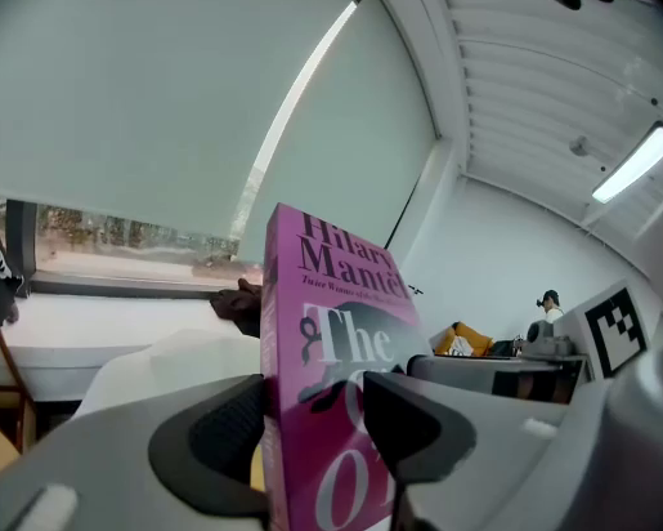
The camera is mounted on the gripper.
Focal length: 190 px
<question>Which is nearer to the camera, would you say: the surface at (352,260) or the surface at (422,144)? Use a full sentence.</question>
<answer>Comparing how far the surface at (352,260) and the surface at (422,144) are from the camera, the nearer is the surface at (352,260).</answer>
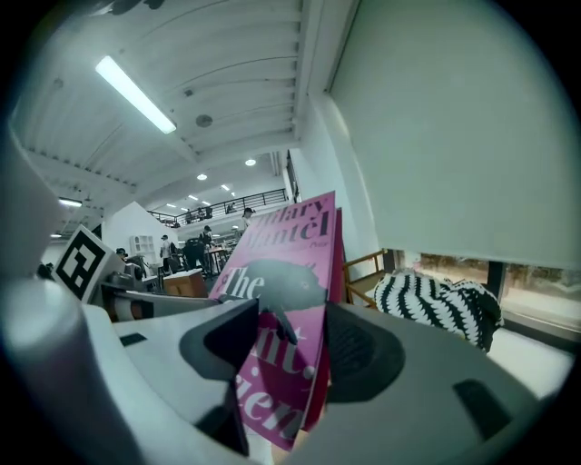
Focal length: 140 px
<question>Which is nearer to the camera, would you say: the surface at (382,142) or the surface at (240,149)? Use a full sentence.</question>
<answer>Comparing how far the surface at (382,142) and the surface at (240,149) are from the camera, the nearer is the surface at (382,142).</answer>
